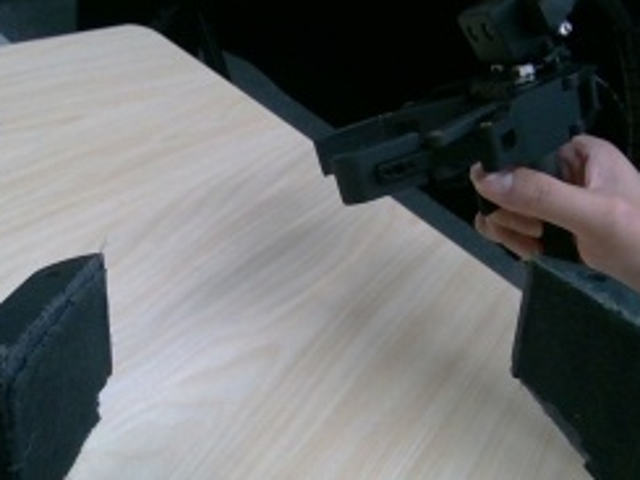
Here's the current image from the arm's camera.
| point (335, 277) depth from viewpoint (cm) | 41.3 |
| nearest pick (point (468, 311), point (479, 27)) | point (479, 27) |
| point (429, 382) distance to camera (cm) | 37.5 |
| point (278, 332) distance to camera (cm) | 35.7 |
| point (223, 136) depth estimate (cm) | 49.2 |
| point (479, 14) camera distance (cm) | 28.2 |
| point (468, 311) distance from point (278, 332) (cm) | 16.2 |
